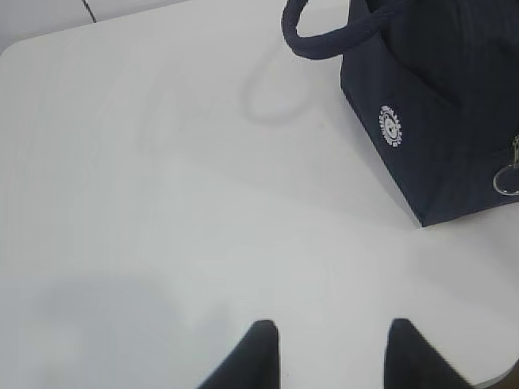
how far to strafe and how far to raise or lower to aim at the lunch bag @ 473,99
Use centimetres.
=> The sideways and vertical offset from the gripper's axis to the lunch bag @ 473,99 is 9.3 cm to the right and 3.3 cm up.
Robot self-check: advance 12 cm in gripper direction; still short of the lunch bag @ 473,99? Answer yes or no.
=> yes
